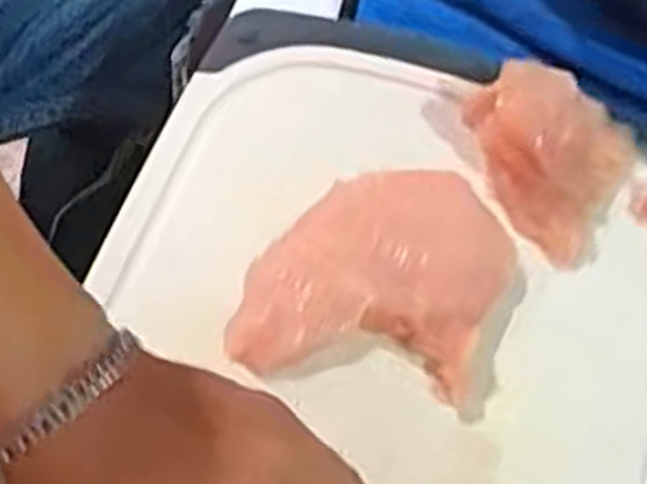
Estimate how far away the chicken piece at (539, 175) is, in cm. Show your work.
Endpoints: (463, 100), (595, 231)
Physical size ~ 7.6 cm
Apparent size = sqrt((595 - 463)**2 + (231 - 100)**2) = 186 px
Focal length ~ 970 px
Depth = focal length * physical size / apparent size = 970 * 7.6 / 186 = 39.6 cm
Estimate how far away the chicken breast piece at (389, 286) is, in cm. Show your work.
Endpoints: (243, 280), (515, 280)
Physical size ~ 10.6 cm
Apparent size = 515 - 243 = 272 px
Depth = focal length * physical size / apparent size = 970 * 10.6 / 272 = 37.8 cm
